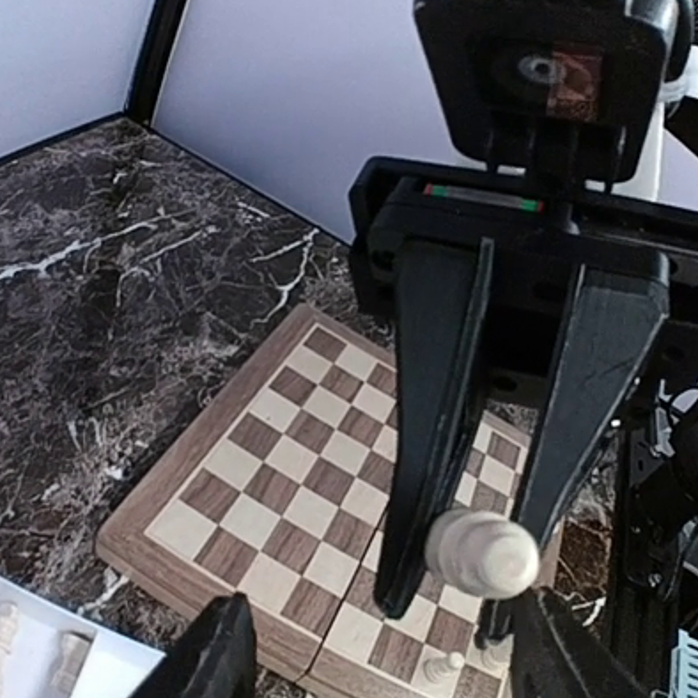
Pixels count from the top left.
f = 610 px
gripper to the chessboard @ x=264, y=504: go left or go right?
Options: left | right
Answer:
left
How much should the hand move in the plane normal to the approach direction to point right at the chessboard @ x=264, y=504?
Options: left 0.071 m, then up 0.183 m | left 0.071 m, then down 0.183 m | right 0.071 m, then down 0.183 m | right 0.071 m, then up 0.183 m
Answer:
left 0.071 m, then down 0.183 m
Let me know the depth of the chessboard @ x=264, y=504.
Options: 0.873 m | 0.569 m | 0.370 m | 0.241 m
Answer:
0.370 m
